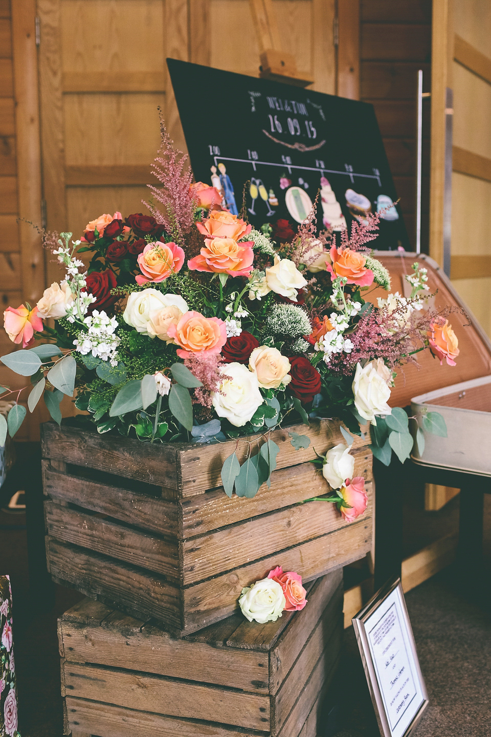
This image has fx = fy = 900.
1. Compute the norm of the vector from the peach rose at pixel [224, 257] to the wooden crate at pixel [189, 521].
around 0.39 m
2. Please work out how wide the pink astilbe plume at pixel [173, 189] is.
around 0.08 m
3. Roughly how long would you say the weathered wood slat at pixel [168, 696] is?
around 0.33 m
4. What's the physical length of the wooden crate at pixel [189, 521]?
around 0.50 m
5. what is distance between the pink astilbe plume at pixel [173, 189] and the weathered wood slat at pixel [168, 696]
around 0.79 m
